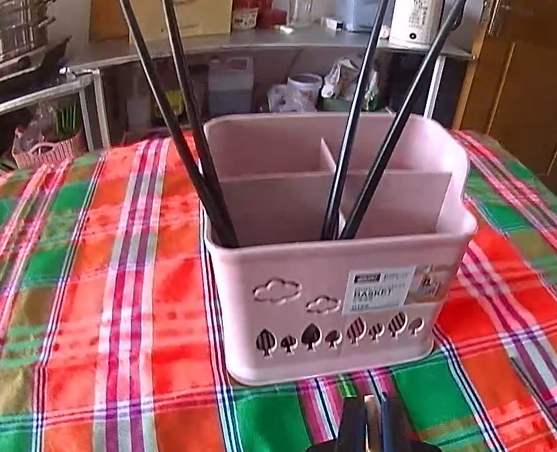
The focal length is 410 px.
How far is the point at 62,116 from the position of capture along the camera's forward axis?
1064 millimetres

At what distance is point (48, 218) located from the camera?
1.360 ft

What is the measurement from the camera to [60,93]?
3.154ft

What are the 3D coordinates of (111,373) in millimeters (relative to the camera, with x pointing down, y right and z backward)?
(94, -121, -258)

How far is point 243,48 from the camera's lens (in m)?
1.040

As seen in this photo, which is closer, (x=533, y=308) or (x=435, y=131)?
(x=435, y=131)

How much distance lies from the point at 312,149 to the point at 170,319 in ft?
0.517

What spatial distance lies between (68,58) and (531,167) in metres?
1.906

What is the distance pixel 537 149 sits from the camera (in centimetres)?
151.1

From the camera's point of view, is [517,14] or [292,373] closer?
[292,373]

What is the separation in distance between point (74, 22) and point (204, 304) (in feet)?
4.621

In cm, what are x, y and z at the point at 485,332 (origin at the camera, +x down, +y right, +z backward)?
(7.9, 15.6, -27.8)

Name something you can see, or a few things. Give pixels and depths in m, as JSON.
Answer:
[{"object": "tablecloth", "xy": [64, 369], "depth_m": 0.259}, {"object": "pink basket", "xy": [333, 261], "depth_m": 0.205}]

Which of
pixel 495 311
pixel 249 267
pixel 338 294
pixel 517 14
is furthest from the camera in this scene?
pixel 517 14

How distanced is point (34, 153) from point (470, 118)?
139.7cm

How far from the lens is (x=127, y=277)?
0.333 m

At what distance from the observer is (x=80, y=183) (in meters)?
0.467

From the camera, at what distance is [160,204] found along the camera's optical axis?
0.426 m
